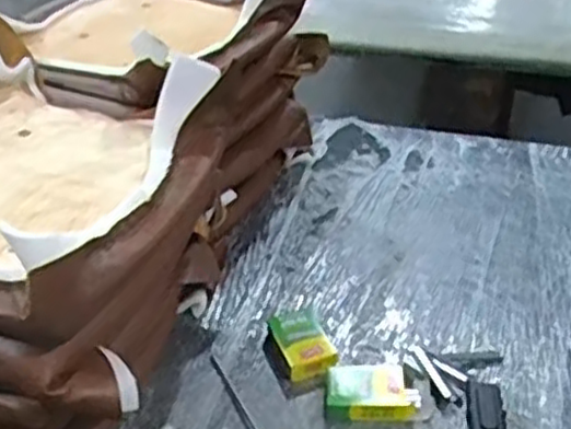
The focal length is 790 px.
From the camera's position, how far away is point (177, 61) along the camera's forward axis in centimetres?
110.1

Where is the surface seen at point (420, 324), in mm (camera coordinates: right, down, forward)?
(216, 176, 1260)

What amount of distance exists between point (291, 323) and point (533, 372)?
375 mm

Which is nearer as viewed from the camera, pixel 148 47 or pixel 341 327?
pixel 148 47

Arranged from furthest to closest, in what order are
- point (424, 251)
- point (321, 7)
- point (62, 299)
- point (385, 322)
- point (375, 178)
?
point (321, 7)
point (375, 178)
point (424, 251)
point (385, 322)
point (62, 299)

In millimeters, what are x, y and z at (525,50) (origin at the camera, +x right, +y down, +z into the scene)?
(764, -520, 2477)

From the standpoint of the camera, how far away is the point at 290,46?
149.6cm

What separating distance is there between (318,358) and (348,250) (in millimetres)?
288

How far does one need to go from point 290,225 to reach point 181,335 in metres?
0.31

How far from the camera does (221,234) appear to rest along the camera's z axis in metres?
1.38

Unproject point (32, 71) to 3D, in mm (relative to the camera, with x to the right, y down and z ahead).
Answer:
(-382, -216, 1214)

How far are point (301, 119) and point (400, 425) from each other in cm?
69.1

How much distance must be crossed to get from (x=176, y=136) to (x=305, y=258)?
1.357 feet

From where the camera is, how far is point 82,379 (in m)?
0.88

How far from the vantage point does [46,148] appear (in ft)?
3.55

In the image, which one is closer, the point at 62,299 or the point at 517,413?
the point at 62,299

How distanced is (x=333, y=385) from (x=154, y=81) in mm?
511

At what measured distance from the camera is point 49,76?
1239 mm

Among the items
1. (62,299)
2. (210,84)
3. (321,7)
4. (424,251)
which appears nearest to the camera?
(62,299)

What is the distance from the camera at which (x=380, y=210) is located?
149.8cm

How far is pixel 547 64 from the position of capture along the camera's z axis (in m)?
2.47

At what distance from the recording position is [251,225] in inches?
55.96

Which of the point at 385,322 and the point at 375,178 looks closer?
the point at 385,322
